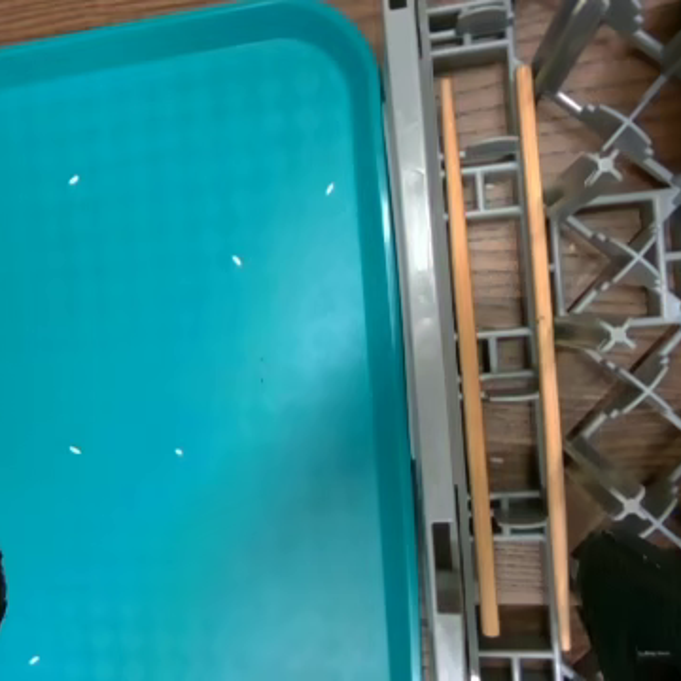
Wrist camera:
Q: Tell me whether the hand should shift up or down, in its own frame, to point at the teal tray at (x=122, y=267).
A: down
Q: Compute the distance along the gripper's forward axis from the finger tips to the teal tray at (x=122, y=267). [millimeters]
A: 230 mm
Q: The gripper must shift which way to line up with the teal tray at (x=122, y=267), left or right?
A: left
